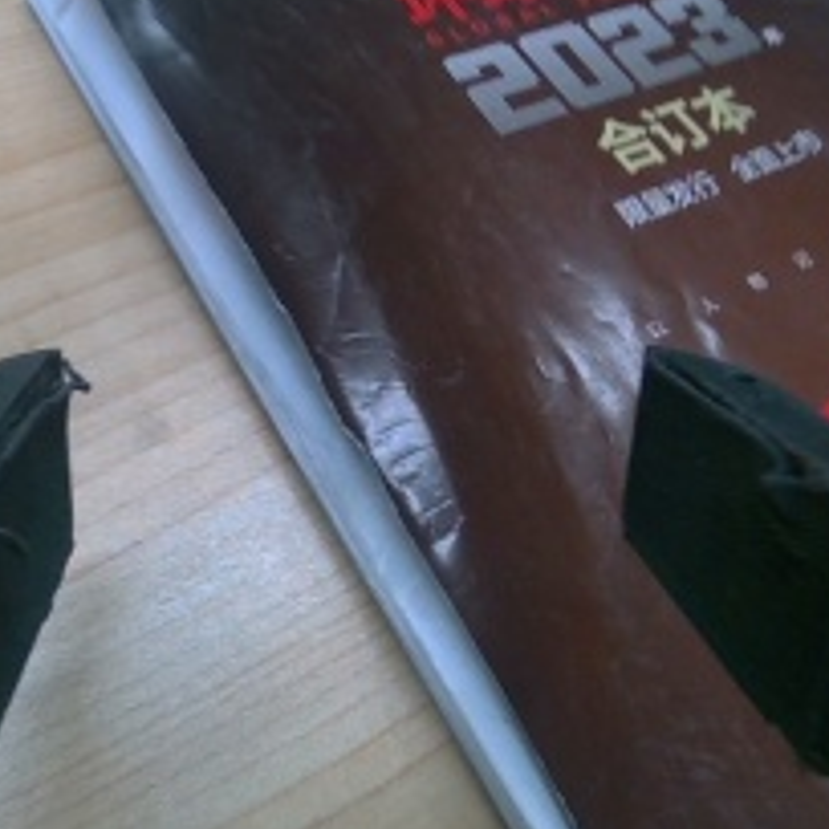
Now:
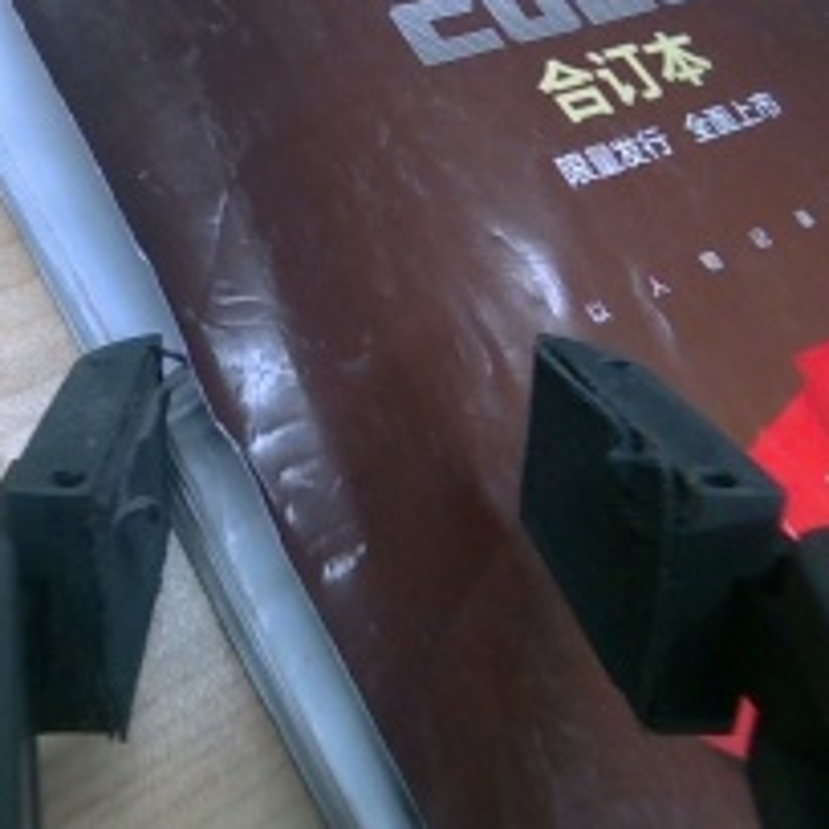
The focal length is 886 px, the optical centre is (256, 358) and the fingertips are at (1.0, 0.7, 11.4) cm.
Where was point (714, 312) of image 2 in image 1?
[761, 325]
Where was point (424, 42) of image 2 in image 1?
[498, 115]
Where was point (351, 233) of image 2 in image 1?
[444, 277]
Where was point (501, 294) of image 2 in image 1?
[572, 318]
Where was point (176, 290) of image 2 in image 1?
[308, 330]
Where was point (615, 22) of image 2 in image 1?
[664, 83]
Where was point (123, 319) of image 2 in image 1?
[267, 343]
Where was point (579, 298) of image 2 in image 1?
[639, 319]
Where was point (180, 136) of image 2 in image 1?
[304, 213]
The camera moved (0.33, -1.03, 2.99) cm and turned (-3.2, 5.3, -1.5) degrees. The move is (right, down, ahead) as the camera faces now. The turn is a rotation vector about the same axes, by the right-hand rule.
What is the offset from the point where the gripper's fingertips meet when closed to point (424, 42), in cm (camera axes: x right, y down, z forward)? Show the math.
In image 1: (498, 115)
Lens distortion: too large to triangulate
Estimated depth: about 15.2 cm
Right of the camera = (x - centre x) * depth / focal length = (424 - 256) * 15.2 / 886 = 2.9 cm
Down from the camera = (y - centre y) * depth / focal length = (42 - 358) * 15.2 / 886 = -5.4 cm
From the fingertips = (right, down, depth) - fingertips = (2.9, -5.4, 15.2) - (1.0, 0.7, 11.4) = (1.9, -6.1, 3.8) cm
Between the fingers? no
